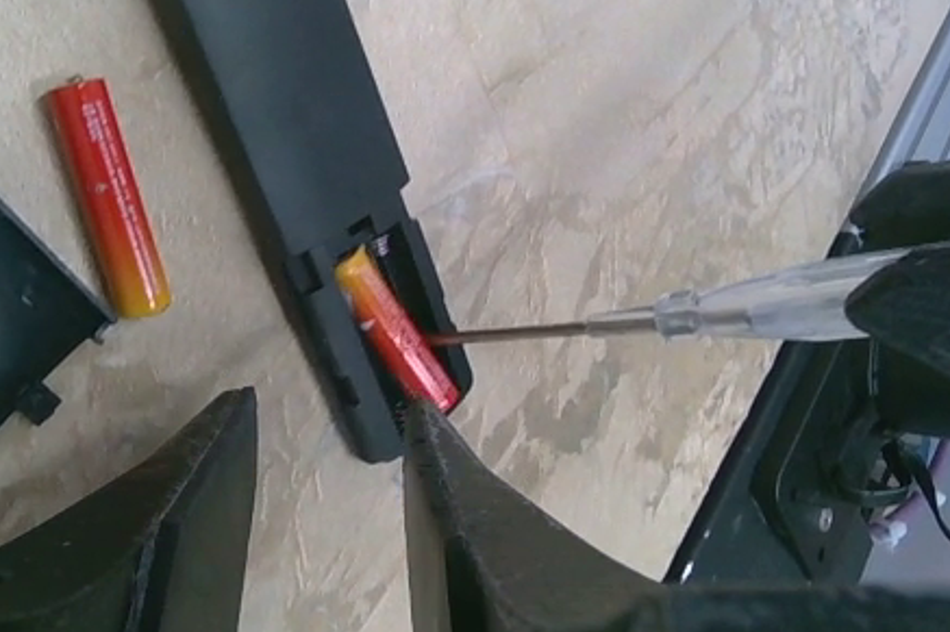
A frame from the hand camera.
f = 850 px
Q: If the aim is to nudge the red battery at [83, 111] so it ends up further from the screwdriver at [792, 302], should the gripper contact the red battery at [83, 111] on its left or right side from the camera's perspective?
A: right
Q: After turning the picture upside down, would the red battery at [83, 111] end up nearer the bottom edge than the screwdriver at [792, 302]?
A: yes
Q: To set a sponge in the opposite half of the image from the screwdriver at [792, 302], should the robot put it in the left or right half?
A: left
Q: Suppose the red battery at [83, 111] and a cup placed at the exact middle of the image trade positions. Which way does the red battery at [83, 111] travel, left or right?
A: right
